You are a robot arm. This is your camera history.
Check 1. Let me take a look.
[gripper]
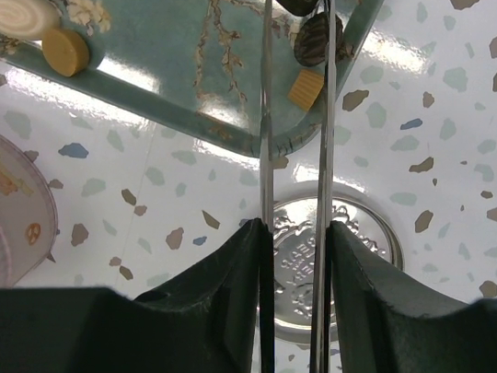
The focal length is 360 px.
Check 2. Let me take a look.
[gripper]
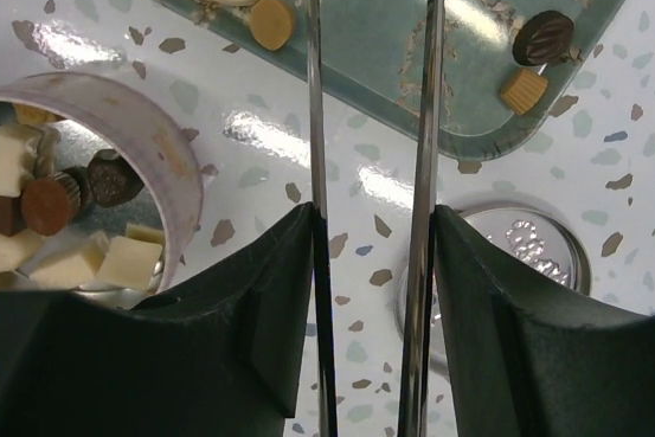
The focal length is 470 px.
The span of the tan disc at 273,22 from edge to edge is 2.4 centimetres.
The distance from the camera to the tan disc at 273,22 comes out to 23.7 centimetres.
